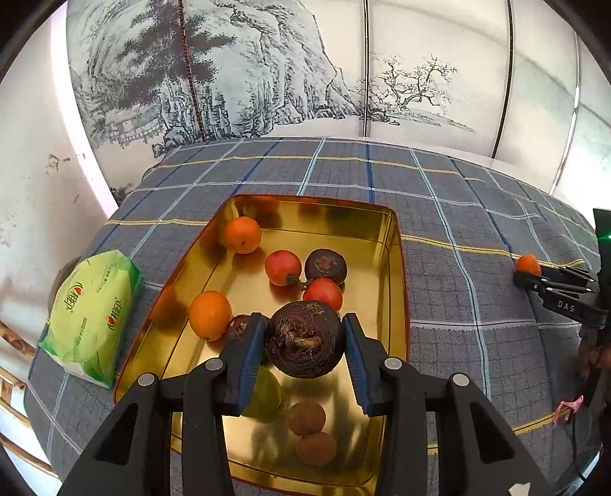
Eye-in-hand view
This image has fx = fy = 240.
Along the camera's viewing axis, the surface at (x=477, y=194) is 33.5cm out.
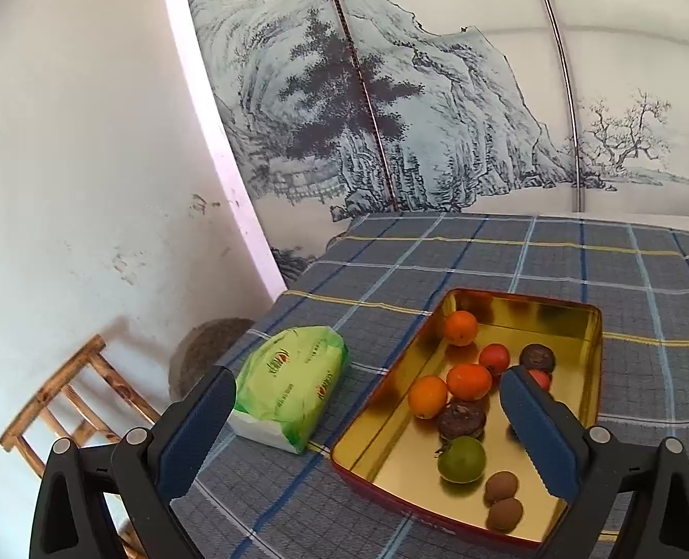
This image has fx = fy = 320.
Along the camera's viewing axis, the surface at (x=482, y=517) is 16.6cm out.
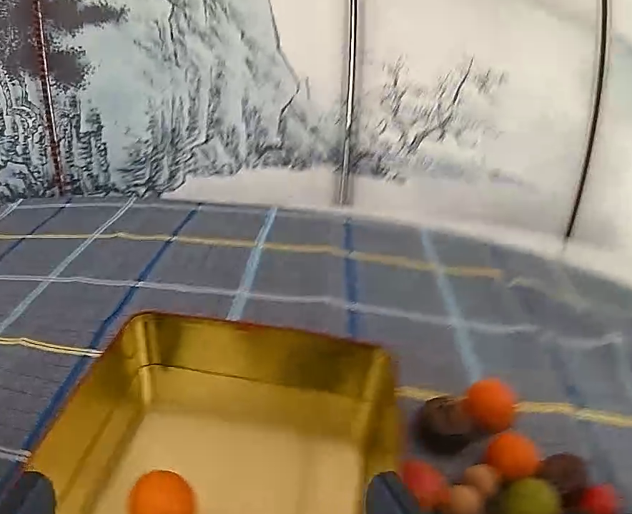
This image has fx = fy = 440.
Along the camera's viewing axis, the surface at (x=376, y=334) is 37.9cm out.
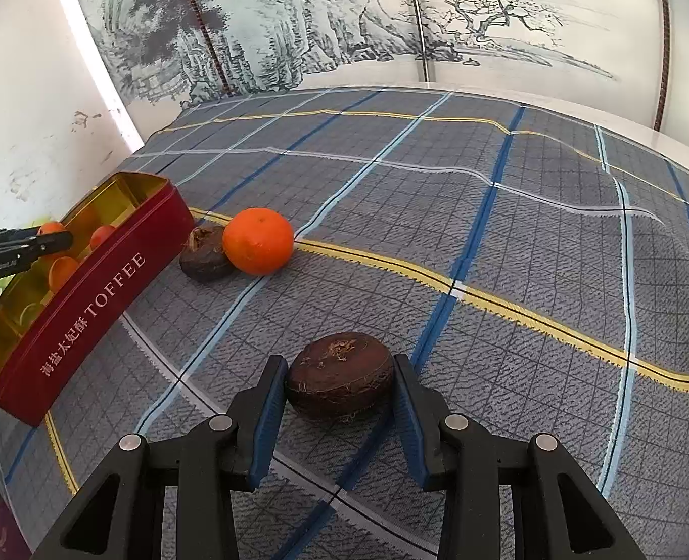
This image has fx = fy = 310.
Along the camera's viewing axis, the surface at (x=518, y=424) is 10.1cm out.
